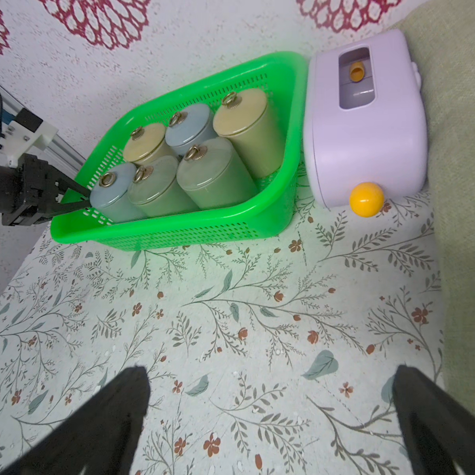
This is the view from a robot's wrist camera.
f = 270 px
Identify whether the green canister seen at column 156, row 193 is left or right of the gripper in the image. Left.
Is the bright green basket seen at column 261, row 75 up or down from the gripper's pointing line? Up.
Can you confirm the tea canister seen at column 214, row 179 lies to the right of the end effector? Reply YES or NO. NO.
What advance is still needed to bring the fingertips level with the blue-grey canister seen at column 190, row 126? 34.2 cm.
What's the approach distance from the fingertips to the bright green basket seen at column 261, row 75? 38.6 cm.
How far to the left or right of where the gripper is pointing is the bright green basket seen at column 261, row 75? 1.6 cm to the left.
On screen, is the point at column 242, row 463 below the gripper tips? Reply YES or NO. YES.
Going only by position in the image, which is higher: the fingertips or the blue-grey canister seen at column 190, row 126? The blue-grey canister seen at column 190, row 126.
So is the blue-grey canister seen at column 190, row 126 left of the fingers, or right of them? Left.
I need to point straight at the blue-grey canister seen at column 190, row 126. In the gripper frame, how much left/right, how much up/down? 11.8 cm to the left / 4.5 cm up.
